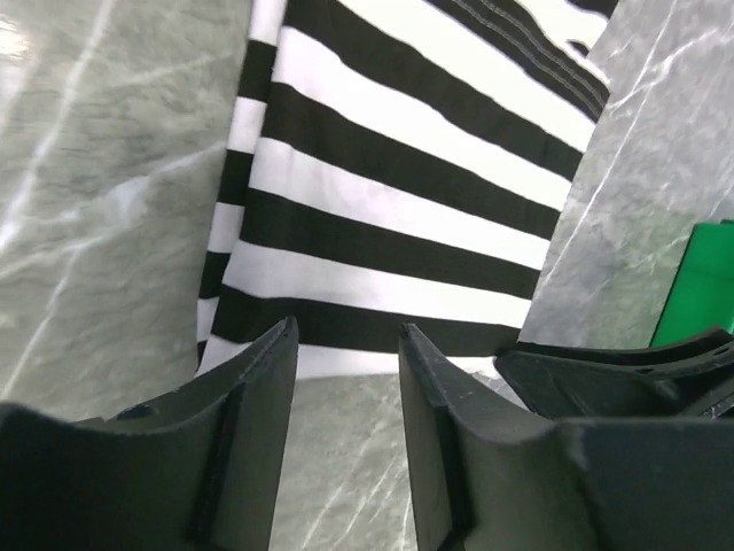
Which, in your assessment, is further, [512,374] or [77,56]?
[512,374]

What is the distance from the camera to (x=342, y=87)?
17.6cm

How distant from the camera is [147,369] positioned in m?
0.175

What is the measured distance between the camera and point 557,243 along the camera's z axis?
0.318 metres

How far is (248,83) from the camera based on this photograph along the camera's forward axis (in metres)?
0.164

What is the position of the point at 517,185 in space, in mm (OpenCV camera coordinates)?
(84, -51, 246)

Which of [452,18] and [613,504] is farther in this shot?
[452,18]

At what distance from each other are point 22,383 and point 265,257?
3.65 inches

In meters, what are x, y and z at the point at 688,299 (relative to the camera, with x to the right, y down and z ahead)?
(0.329, 0.021, 0.451)

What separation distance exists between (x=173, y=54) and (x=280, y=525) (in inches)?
8.96

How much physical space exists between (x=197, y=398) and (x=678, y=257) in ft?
1.688

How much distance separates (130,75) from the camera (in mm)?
144

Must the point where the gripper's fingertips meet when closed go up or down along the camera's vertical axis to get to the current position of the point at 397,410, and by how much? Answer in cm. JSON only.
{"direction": "down", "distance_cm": 6.1}

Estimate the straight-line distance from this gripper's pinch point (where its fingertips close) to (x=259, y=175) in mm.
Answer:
66

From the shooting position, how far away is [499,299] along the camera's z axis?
0.862ft

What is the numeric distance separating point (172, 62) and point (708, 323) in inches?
19.78

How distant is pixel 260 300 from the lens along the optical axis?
0.175 meters

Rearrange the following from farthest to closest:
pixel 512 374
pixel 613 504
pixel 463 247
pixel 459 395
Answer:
pixel 512 374 > pixel 463 247 > pixel 459 395 > pixel 613 504

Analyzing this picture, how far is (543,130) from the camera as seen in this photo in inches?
9.75

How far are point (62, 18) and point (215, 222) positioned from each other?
7.5cm

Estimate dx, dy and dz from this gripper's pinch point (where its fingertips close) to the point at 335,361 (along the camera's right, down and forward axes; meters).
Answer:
(-0.008, 0.021, 0.059)

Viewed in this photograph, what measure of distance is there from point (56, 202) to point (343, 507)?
220 millimetres

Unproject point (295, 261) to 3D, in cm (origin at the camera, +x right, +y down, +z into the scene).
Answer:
(-2.8, -0.7, 18.2)

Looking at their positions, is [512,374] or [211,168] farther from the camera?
[512,374]

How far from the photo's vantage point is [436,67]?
200mm

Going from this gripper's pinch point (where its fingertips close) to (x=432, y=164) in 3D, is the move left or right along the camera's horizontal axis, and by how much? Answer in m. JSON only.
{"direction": "right", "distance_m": 0.037}

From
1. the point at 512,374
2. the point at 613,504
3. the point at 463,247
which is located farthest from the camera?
the point at 512,374
